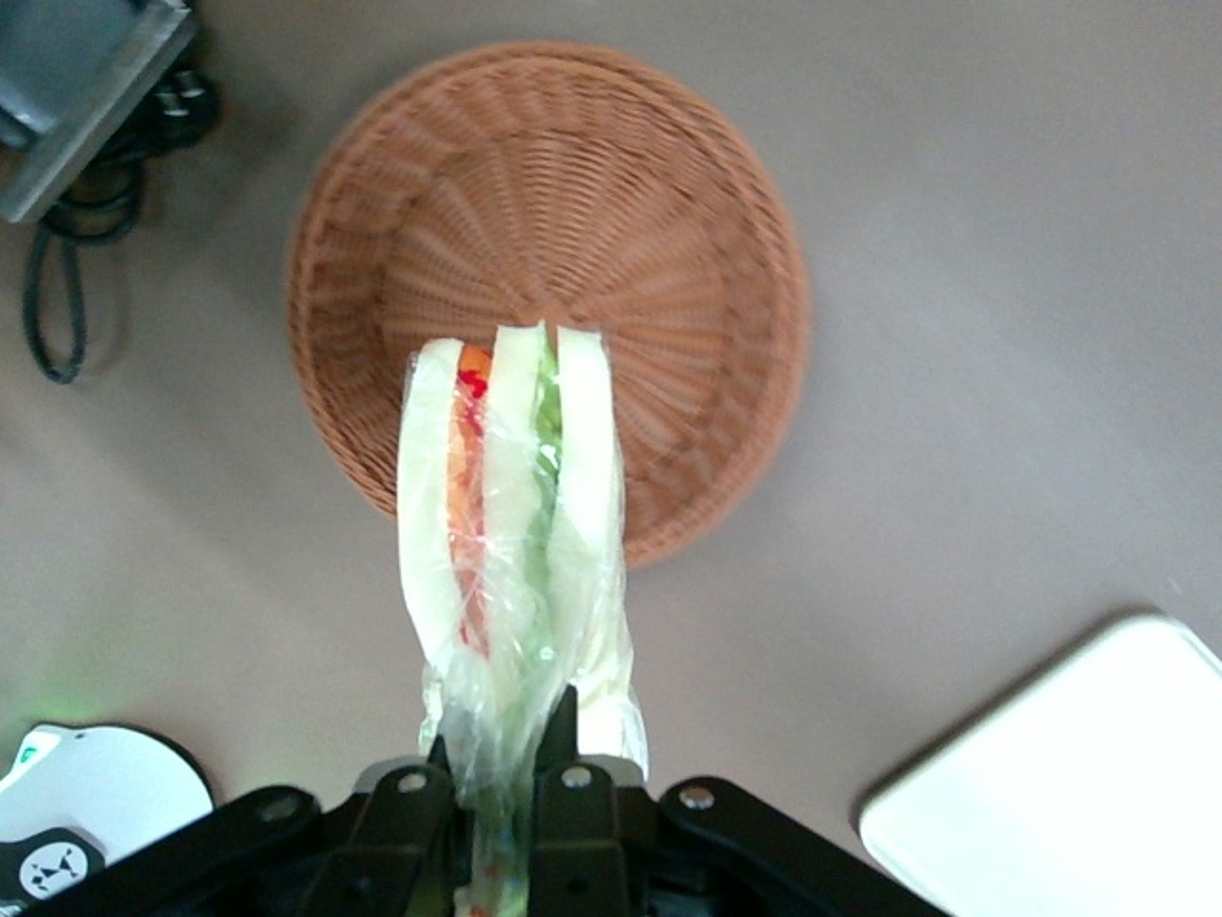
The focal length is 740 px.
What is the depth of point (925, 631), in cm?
49.9
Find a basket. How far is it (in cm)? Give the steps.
Position in the image: (524, 182)
Endpoints: (295, 239), (806, 346)
Apparent size = √((806 − 295)² + (346 − 239)²) = 522 px
Physical size ≈ 28.8 cm
Depth = focal length × physical size ÷ apparent size = 740 × 28.8 ÷ 522 = 40.8 cm
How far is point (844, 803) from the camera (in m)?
0.546
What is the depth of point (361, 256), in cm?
43.8
